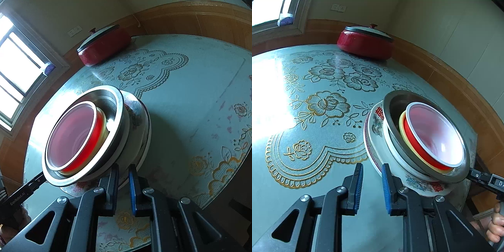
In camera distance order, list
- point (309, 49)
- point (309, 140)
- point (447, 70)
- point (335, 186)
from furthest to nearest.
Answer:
point (447, 70) > point (309, 49) > point (309, 140) > point (335, 186)

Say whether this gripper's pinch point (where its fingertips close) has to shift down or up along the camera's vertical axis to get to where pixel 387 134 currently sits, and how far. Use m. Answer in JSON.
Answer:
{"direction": "up", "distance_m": 0.034}

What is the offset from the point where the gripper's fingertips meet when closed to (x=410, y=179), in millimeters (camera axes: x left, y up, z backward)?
(-47, -21, -5)

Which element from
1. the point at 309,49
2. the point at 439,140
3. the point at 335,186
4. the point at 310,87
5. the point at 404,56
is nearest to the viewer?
the point at 335,186

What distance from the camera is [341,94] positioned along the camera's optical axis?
265mm

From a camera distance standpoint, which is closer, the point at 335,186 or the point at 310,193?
the point at 310,193

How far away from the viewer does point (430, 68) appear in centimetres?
118.6

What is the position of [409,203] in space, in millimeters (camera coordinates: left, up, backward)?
(-21, -48, -62)

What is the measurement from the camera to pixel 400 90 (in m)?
0.204

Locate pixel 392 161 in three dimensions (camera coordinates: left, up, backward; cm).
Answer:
(-1.8, -4.4, -14.1)

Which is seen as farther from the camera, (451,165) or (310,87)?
(310,87)

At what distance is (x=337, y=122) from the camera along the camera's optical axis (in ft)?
0.667

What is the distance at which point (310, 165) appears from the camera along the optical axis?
13.6cm

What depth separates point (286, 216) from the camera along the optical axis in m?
0.038

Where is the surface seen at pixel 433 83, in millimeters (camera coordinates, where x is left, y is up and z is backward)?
(-646, 511, -1229)

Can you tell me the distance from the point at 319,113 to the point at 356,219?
184 millimetres

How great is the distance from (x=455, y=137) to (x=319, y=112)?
250 millimetres

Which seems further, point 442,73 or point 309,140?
point 442,73

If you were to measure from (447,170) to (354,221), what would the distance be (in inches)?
5.33

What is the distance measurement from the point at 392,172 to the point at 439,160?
5.6 centimetres

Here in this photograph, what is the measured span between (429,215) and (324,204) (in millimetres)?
71

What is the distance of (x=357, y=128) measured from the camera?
0.212 meters

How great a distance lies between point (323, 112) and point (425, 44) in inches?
58.40

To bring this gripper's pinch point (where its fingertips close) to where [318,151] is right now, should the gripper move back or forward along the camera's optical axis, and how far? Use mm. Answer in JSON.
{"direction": "forward", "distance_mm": 28}

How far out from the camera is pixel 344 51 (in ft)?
1.763

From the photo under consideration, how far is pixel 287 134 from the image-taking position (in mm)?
149

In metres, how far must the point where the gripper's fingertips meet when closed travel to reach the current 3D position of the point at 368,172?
0.044
